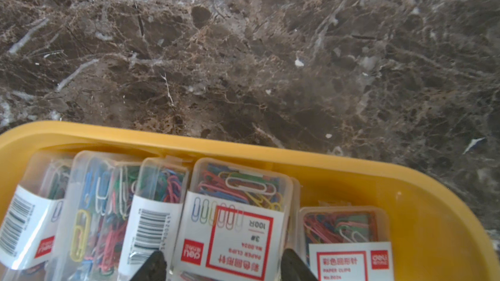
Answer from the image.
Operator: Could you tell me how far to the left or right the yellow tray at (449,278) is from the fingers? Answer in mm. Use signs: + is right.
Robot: 100
